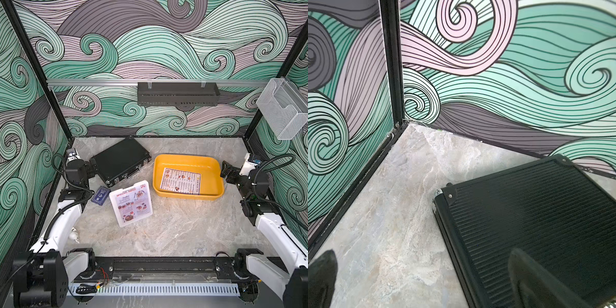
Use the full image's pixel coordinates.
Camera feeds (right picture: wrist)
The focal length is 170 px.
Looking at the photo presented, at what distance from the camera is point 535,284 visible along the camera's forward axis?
0.082 meters

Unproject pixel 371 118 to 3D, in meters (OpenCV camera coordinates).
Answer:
(-0.223, -0.083, 0.388)

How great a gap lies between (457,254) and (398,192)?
0.558 ft

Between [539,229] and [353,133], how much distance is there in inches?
14.98

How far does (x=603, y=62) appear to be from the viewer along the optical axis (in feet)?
1.303

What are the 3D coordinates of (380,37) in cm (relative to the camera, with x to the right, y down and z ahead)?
(-18.3, -24.4, 35.8)

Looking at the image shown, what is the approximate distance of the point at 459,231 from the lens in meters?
0.263

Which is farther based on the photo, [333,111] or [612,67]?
[612,67]

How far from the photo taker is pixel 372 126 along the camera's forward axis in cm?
40.1

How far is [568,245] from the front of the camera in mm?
286

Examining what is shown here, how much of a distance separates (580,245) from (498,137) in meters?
0.302

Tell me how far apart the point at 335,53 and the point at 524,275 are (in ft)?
1.145

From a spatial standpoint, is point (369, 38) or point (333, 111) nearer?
point (333, 111)

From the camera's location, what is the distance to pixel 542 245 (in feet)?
0.908

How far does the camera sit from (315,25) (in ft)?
0.664

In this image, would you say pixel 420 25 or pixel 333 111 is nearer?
pixel 333 111

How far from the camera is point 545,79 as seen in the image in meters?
0.431

